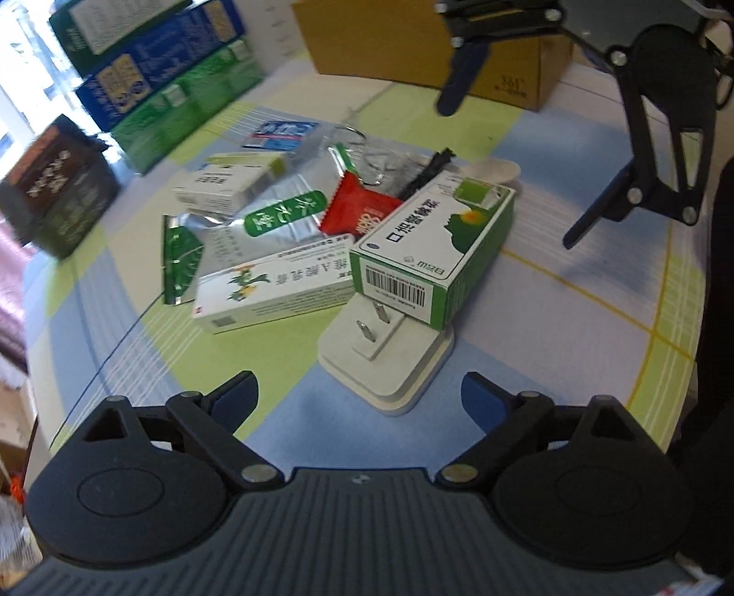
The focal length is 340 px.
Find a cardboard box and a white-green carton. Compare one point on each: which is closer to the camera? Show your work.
Cardboard box: pixel (393, 40), depth ≈ 32.2 cm
White-green carton: pixel (424, 257), depth ≈ 16.3 cm
Compare the depths: 16.3 < 32.2
Closer: white-green carton
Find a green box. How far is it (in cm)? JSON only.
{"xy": [179, 108], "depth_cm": 40.8}
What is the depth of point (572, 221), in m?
0.216
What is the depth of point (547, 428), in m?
0.081
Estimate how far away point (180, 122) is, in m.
0.423
